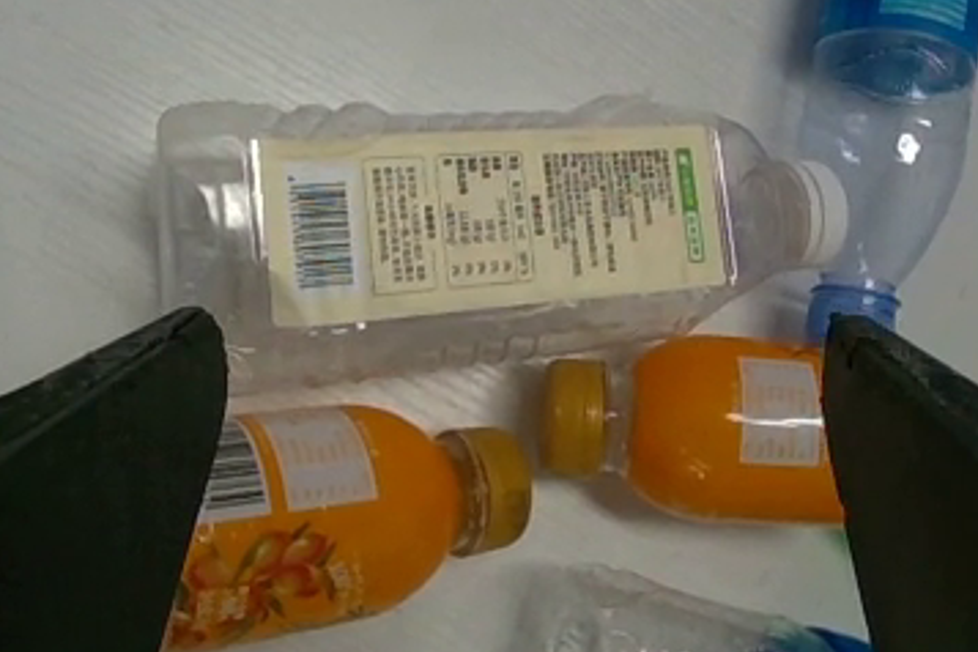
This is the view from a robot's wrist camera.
Question: If the image is covered over from the bottom upward, is the orange-filled bottle located at column 338, row 508 hidden before the white cap located at column 831, row 217?
Answer: yes

Question: If this photo were mirrored horizontally, which would appear on the left, the orange-filled bottle located at column 338, row 508 or the white cap located at column 831, row 217?
Answer: the white cap

Question: Would nudging the camera leftward bring the white cap located at column 831, row 217 closer to the middle of the view?
Answer: no

Question: Because of the orange-filled bottle located at column 338, row 508, which side of the frame is the risky lane, left or right?
Answer: left

